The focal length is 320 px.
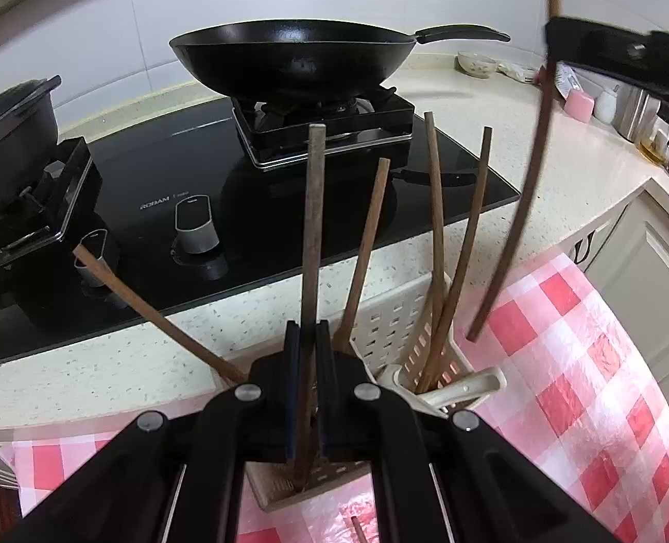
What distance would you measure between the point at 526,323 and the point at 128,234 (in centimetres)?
45.8

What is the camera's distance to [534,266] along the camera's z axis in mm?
295

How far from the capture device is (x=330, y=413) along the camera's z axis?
7.6 centimetres

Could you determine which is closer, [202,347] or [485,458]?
[485,458]

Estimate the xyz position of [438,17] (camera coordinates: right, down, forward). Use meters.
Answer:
(0.291, -0.655, 0.603)

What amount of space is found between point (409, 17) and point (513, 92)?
12.82 inches

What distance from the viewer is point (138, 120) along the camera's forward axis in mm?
478

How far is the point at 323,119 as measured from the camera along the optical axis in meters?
0.330

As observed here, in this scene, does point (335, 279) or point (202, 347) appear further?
point (335, 279)

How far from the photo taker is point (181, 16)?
407mm

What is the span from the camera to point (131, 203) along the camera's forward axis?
309 mm

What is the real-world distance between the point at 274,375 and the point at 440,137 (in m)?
0.418

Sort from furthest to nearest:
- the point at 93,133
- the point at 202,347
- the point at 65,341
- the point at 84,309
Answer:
the point at 93,133 → the point at 84,309 → the point at 65,341 → the point at 202,347

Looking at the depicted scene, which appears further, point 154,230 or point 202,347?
point 154,230

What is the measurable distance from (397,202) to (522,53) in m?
1.016

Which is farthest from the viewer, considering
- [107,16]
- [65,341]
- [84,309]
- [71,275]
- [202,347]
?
[107,16]

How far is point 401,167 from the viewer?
13.84 inches

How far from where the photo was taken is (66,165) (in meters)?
0.295

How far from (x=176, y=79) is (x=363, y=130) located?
0.439 m

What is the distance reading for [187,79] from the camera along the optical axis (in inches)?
20.30

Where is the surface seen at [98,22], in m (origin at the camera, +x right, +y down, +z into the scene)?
(-0.434, -0.467, 0.328)

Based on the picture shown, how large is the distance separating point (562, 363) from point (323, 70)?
16.07 inches

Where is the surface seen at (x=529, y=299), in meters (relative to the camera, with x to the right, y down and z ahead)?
(0.252, 0.039, 0.354)
